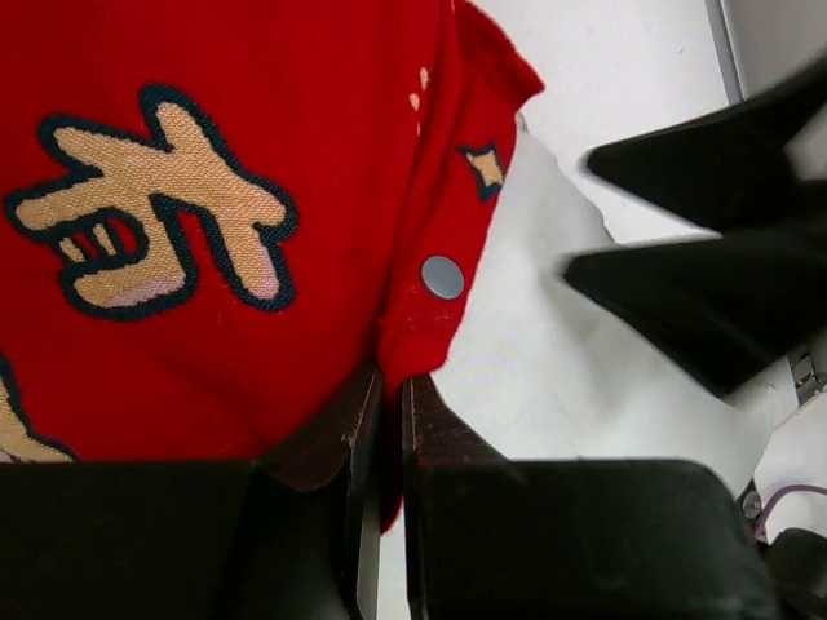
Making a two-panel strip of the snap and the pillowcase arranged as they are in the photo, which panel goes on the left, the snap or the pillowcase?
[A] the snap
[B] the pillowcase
[B]
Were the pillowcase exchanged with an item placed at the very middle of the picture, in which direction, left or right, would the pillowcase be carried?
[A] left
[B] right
[B]
